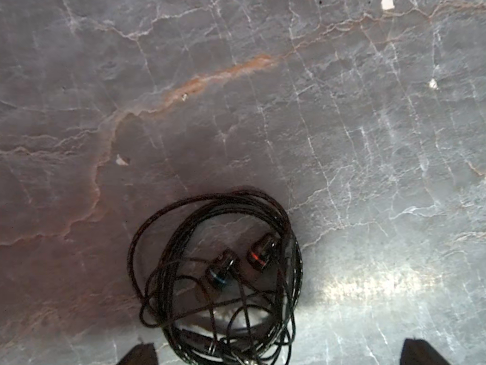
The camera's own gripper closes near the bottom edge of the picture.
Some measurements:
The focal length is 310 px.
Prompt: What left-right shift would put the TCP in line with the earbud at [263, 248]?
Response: Left 0.008 m.

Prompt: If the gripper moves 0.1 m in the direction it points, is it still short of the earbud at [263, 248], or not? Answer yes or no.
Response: No.

